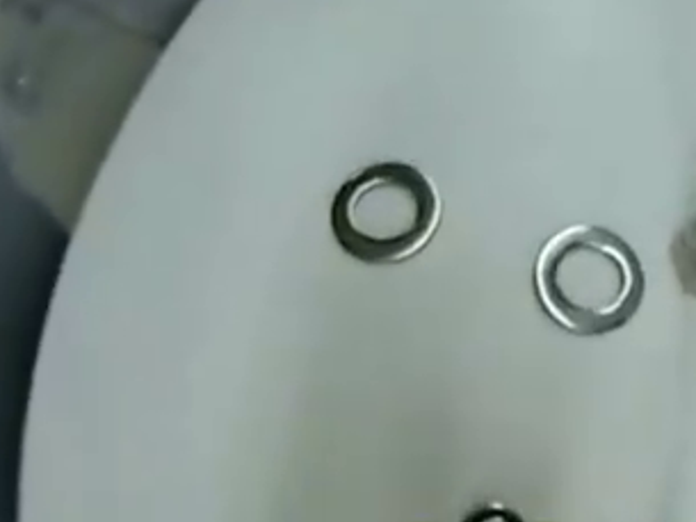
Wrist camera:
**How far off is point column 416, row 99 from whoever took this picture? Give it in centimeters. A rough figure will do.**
approximately 17 centimeters

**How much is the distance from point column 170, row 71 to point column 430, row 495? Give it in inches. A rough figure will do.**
approximately 8 inches

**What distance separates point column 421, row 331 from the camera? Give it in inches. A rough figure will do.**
approximately 6 inches

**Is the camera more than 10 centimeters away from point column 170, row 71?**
yes

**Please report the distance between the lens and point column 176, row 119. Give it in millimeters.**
approximately 197 millimeters

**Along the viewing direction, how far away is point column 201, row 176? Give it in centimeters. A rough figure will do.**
approximately 18 centimeters

